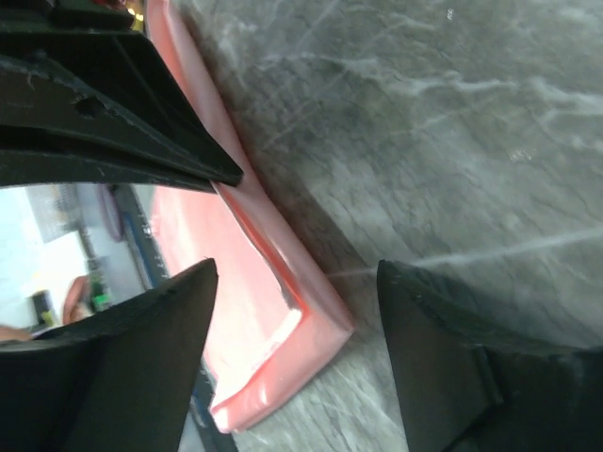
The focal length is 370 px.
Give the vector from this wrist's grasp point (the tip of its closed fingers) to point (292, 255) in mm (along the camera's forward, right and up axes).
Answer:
(22, -2, 4)

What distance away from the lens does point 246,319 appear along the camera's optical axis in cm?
26.3

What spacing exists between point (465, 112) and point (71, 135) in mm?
131

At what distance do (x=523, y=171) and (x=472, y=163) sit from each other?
0.049ft

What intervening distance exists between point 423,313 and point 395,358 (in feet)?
0.102

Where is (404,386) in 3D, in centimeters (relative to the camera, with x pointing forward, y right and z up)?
(10.3, 2.7, -4.6)

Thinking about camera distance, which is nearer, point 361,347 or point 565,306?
point 565,306

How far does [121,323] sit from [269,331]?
161 millimetres

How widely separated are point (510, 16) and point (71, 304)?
3.907ft

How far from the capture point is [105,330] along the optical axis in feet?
0.257

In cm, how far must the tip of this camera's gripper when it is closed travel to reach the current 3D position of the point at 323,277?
2.8

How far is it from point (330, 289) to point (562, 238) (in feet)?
0.319

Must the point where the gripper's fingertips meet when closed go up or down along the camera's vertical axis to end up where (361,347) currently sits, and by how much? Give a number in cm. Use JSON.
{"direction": "down", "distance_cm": 4.0}

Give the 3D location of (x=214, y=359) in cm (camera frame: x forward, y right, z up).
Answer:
(32.7, -8.4, -12.0)

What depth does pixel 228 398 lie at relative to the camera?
0.970ft

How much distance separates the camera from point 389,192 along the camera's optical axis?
141mm

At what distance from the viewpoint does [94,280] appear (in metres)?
0.935

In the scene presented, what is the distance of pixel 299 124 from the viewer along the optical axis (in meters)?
0.175

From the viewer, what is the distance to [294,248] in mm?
175

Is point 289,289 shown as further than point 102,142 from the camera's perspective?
Yes

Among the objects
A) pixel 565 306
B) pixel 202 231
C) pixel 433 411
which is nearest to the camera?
pixel 433 411

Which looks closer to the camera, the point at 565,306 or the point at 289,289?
the point at 565,306

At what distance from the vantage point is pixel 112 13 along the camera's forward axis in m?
0.147

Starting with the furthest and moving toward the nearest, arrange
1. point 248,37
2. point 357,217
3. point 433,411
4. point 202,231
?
point 202,231, point 248,37, point 357,217, point 433,411

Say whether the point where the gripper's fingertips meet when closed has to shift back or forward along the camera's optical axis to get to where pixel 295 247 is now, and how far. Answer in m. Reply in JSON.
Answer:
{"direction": "forward", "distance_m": 0.026}

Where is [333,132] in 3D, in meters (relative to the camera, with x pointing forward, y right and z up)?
(0.158, 0.010, 0.039)

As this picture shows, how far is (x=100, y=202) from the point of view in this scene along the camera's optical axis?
645mm
